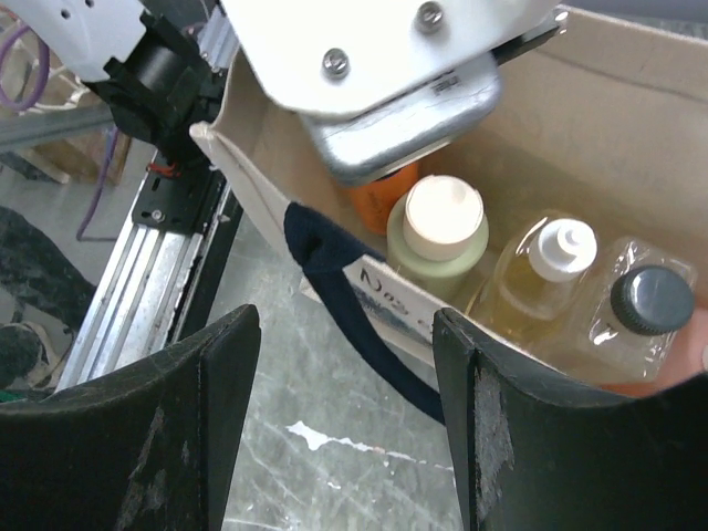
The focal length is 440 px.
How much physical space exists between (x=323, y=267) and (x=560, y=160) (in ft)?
0.609

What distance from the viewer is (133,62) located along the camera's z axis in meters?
0.334

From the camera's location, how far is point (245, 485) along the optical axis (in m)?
0.372

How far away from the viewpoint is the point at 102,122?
0.923 m

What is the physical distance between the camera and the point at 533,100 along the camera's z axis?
24.0 cm

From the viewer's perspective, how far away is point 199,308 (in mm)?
428

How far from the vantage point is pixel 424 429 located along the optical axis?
14.72 inches

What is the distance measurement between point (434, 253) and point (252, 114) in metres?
0.134

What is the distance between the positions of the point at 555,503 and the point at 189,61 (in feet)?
1.321

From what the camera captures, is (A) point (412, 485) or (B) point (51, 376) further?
(B) point (51, 376)

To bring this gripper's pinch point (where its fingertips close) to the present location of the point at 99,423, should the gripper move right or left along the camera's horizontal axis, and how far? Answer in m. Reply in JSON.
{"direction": "left", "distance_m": 0.031}

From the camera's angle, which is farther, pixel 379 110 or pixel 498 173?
pixel 498 173

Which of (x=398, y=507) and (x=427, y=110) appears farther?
(x=398, y=507)

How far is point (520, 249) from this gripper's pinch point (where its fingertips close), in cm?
14.8

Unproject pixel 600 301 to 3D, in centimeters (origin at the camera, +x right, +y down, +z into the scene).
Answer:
(12.9, 2.1, 23.4)

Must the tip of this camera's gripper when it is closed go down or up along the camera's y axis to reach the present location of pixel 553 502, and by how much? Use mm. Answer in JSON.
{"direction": "down", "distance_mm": 21}

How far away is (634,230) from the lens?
28.3 cm

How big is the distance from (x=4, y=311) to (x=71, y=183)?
1.502 ft

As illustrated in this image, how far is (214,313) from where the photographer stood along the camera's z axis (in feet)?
1.377

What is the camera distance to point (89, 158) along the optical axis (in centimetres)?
130.0

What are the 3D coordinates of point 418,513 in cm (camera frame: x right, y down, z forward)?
(4.6, 20.7, 35.5)

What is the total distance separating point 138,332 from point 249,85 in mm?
320

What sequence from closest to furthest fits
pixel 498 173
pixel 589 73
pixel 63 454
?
pixel 63 454
pixel 589 73
pixel 498 173

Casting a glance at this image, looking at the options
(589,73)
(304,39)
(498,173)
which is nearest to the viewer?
(304,39)

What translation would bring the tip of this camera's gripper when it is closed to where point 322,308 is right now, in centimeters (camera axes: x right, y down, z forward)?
(-3.5, 2.7, 26.4)

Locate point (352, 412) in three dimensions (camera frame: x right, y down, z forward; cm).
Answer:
(-0.9, 13.2, 38.3)

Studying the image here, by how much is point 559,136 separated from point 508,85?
4.4cm
